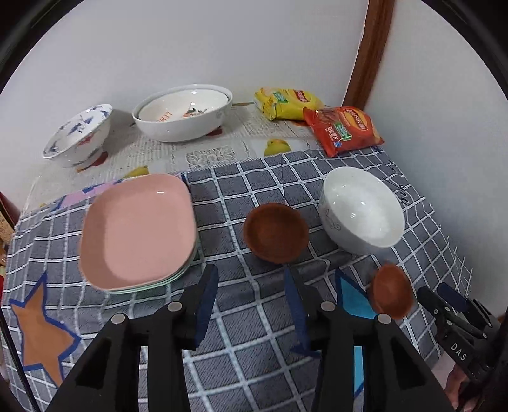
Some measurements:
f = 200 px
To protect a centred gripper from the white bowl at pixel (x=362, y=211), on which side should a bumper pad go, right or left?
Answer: right
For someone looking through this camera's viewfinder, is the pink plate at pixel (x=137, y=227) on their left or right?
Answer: left
